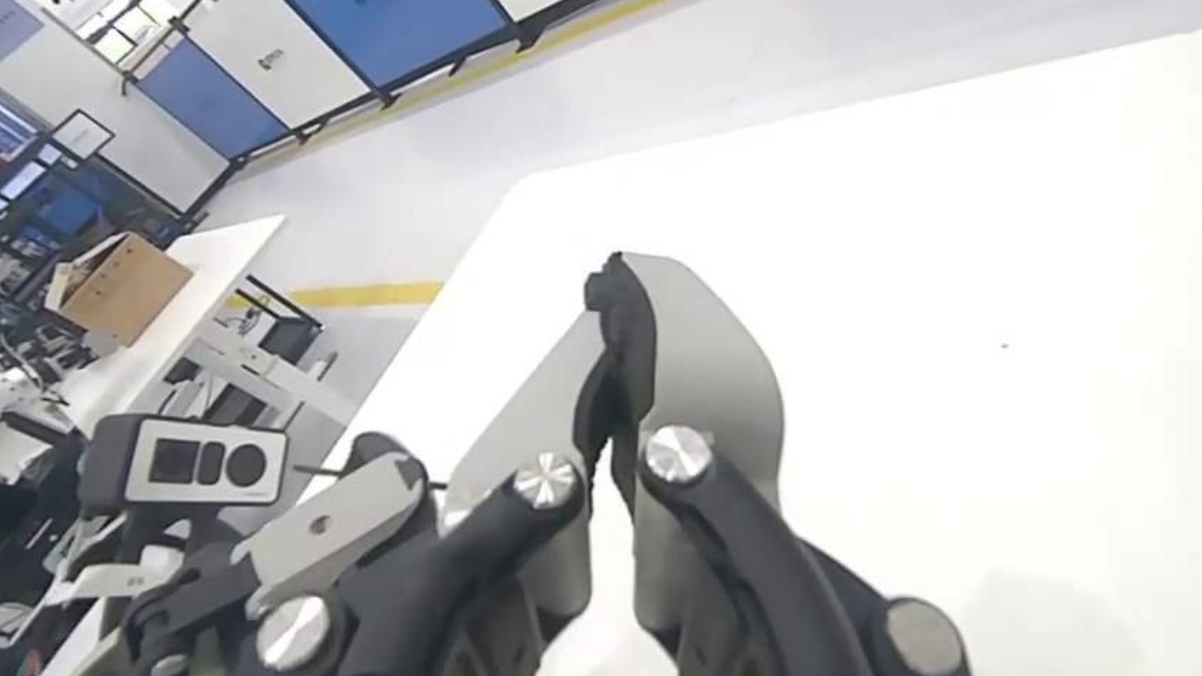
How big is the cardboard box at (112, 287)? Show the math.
Real size ≈ 22.5 cm
Endpoints: (85, 329), (144, 240)
Size in the image = √((144 - 85)² + (329 - 240)²) = 107 px
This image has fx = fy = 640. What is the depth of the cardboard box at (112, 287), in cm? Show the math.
Depth = focal length × real size / size in the image = 640 × 22.5 / 107 = 134.6 cm
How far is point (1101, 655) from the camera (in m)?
0.237
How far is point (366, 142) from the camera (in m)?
3.628
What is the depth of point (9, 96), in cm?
379.8
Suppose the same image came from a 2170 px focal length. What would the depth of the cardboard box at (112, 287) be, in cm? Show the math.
Depth = focal length × real size / size in the image = 2170 × 22.5 / 107 = 456.3 cm
